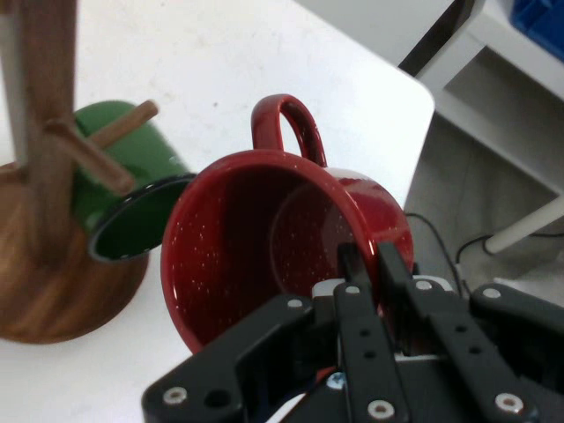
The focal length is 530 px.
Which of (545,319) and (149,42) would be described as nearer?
(545,319)

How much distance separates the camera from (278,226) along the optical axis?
0.270 meters

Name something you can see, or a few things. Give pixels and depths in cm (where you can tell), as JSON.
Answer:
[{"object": "wooden mug tree", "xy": [39, 133], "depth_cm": 24.3}, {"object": "red speckled mug", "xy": [264, 239], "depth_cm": 27.0}, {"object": "green mug", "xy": [133, 193]}]

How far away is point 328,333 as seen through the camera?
14.7 centimetres

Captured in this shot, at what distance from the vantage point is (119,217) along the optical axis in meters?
0.368

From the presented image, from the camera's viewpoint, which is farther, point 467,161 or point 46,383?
point 467,161

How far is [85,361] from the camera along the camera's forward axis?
0.380 metres

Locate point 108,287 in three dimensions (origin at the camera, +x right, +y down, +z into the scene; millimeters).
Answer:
(-128, 57, 396)

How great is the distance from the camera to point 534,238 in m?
1.428

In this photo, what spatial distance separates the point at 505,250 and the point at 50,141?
1.308m

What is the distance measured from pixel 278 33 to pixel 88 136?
341mm

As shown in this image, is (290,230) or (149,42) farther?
(149,42)

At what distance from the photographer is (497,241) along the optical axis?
1.303 meters

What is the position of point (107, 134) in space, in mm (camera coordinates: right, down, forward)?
(-96, -42, 293)

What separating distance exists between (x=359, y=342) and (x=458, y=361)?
0.83 inches

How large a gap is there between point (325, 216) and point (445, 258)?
1.094 metres

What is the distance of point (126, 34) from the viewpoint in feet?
1.706

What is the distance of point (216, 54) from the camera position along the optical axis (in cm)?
55.5
